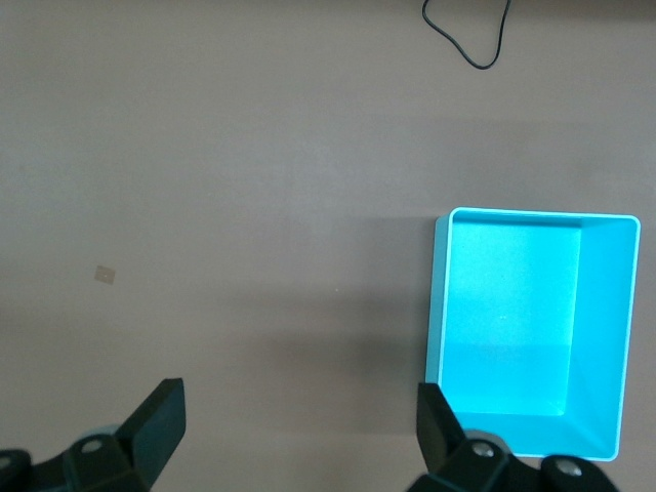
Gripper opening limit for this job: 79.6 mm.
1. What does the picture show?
A robot's two black gripper fingers are over a plain greyish surface with an empty bright blue bin on the right and a dark cable at the top.
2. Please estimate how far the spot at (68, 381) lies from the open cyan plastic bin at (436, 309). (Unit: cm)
57.0 centimetres
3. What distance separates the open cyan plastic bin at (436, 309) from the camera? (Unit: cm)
55.4 centimetres
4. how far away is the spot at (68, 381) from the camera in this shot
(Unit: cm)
60.8 centimetres
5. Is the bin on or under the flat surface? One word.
On
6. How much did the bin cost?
Can't tell from the photo.
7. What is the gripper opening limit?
79.6 mm
